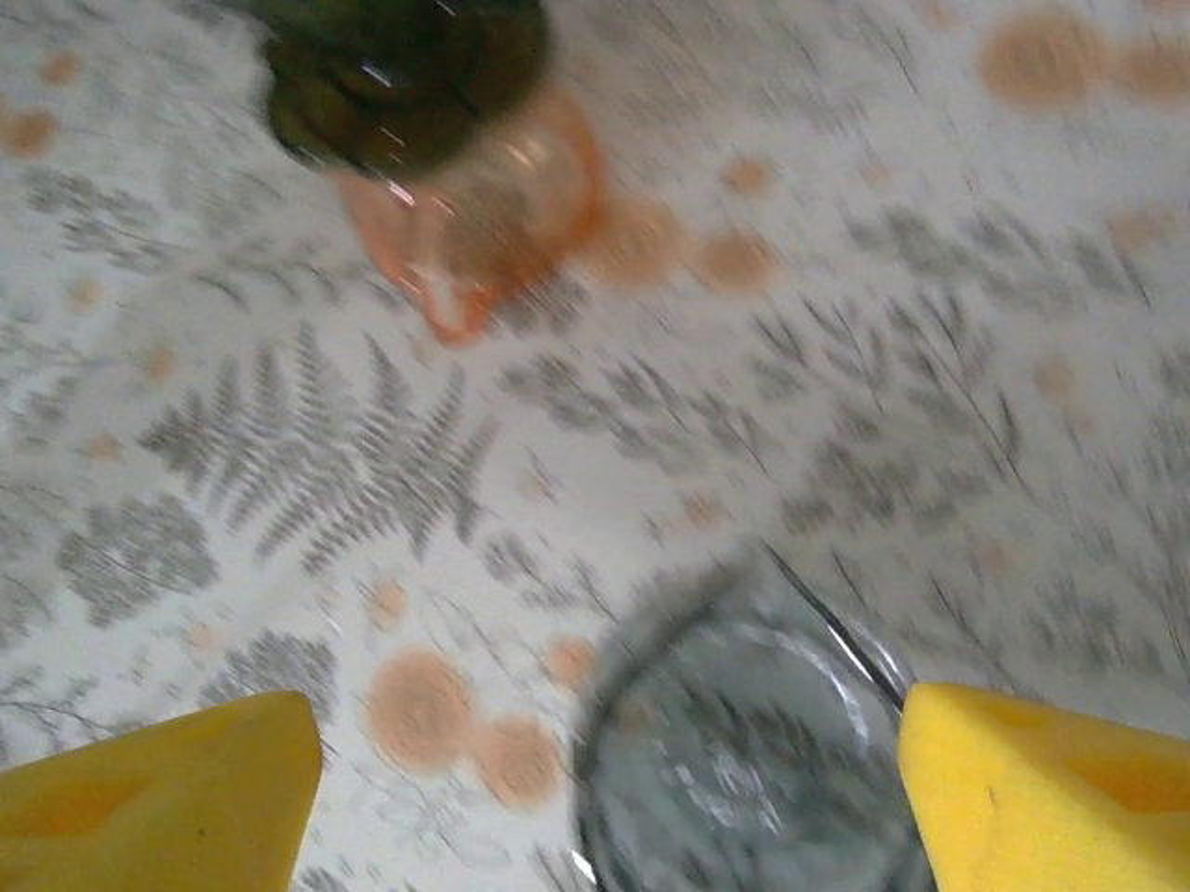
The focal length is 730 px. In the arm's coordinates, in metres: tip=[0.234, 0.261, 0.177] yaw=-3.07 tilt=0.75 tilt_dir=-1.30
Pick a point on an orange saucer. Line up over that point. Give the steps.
Orange saucer: at (488, 209)
Going straight down, the gripper lands at: (694, 684)
Error right in the image ≈ -0.062 m
Error up in the image ≈ 0.166 m
Image right, in the arm's axes = (cos(yaw), sin(yaw)) = (cos(-3.07), sin(-3.07)) = (-0.997, -0.072)
Image up, in the arm's axes = (-sin(yaw), cos(yaw)) = (0.072, -0.997)
Move = error right * image right + error up * image up = -0.062 * (-0.997, -0.072) + 0.166 * (0.072, -0.997) = (0.074, -0.161) m
New position = tip + move = (0.234, 0.261) + (0.074, -0.161) = (0.308, 0.100) m
Distance to move = sqrt(0.074^2 + (-0.161)^2) = 0.177 m
Already lined up (within 0.02 m)? 0.177 >= 0.02, so no
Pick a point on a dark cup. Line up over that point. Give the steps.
Dark cup: at (400, 75)
Going straight down, the gripper lands at: (694, 684)
Error right in the image ≈ -0.067 m
Error up in the image ≈ 0.170 m
Image right, in the arm's axes = (cos(yaw), sin(yaw)) = (cos(-3.07), sin(-3.07)) = (-0.997, -0.072)
Image up, in the arm's axes = (-sin(yaw), cos(yaw)) = (0.072, -0.997)
Move = error right * image right + error up * image up = -0.067 * (-0.997, -0.072) + 0.170 * (0.072, -0.997) = (0.079, -0.165) m
New position = tip + move = (0.234, 0.261) + (0.079, -0.165) = (0.313, 0.096) m
Distance to move = sqrt(0.079^2 + (-0.165)^2) = 0.183 m
Already lined up (within 0.02 m)? 0.183 >= 0.02, so no
